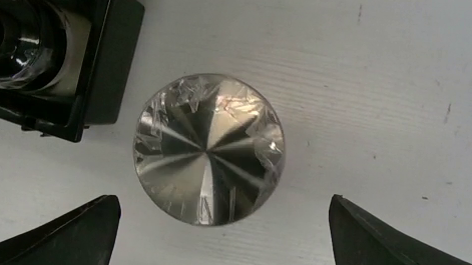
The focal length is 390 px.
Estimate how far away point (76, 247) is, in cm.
11.1
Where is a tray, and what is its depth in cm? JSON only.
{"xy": [109, 44], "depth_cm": 26.8}
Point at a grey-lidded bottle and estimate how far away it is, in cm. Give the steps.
Location: (209, 163)
Edge pixels: (133, 150), (285, 150)
Span in pixels = 285 - 133 = 152 px
Physical span ~ 6.9 cm
Distance from the camera = focal length * physical span / span in pixels = 390 * 6.9 / 152 = 17.7 cm
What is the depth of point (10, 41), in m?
0.214
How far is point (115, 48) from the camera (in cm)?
28.2
